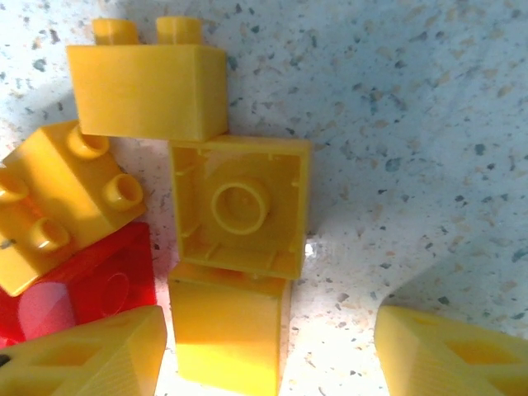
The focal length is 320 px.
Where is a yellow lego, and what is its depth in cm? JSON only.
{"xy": [163, 90], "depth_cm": 6.7}
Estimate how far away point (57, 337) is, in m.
0.071
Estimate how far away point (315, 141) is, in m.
0.078
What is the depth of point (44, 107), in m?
0.094
